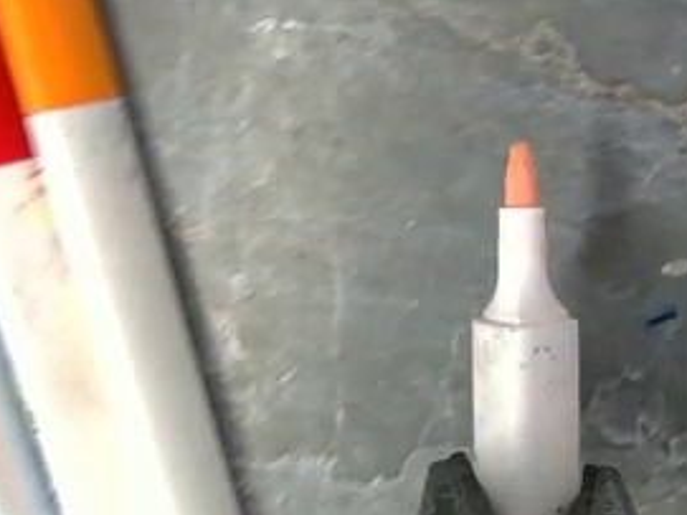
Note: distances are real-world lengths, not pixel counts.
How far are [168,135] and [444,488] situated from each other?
6.5 cm

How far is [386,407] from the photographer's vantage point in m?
0.163

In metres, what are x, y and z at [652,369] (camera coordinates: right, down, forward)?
(0.044, 0.016, 0.150)

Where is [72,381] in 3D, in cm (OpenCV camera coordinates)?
(-3.8, 1.8, 16.5)

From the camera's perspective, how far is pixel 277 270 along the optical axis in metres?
0.162

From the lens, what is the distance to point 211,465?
16.5 centimetres

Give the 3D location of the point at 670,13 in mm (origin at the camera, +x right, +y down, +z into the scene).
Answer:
(42, -31, 138)

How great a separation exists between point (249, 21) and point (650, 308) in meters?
0.066

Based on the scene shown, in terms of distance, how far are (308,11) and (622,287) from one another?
5.6cm

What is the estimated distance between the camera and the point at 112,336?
0.161m

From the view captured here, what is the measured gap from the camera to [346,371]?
16.3 centimetres

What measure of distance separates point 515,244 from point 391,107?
0.032 m

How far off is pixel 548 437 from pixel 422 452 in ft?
0.125

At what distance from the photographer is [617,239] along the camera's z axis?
147mm

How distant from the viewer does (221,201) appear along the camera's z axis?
162 mm

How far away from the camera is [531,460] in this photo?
0.127 m

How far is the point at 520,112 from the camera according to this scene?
147 millimetres

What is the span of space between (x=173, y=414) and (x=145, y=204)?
30 mm
